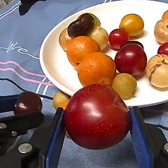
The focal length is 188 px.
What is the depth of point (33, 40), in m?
0.358
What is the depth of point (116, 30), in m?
0.272
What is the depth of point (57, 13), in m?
0.435
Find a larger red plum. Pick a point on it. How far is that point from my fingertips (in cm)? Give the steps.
Where the fingertips would meet: pixel (100, 116), depth: about 12.9 cm
Larger red plum: pixel (97, 116), depth: about 10.2 cm
Ahead = object depth - fingertip depth = 10.2 - 12.9 = -2.7 cm
Right of the fingertips: about -0.2 cm
Down from the fingertips: about -0.8 cm
Straight-line distance = sqrt(ahead^2 + right^2 + down^2) = sqrt((-2.7)^2 + (-0.2)^2 + (-0.8)^2) = 2.8 cm
